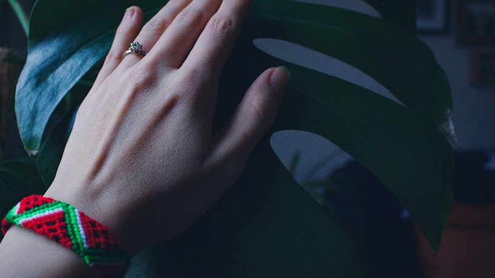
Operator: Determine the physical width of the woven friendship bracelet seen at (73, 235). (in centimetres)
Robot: Close to 2.2 cm.
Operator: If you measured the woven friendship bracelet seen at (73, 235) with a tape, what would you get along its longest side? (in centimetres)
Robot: I'd say 7.7 cm.
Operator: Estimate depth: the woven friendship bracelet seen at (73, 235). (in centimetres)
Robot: Depth: 29.4 cm.
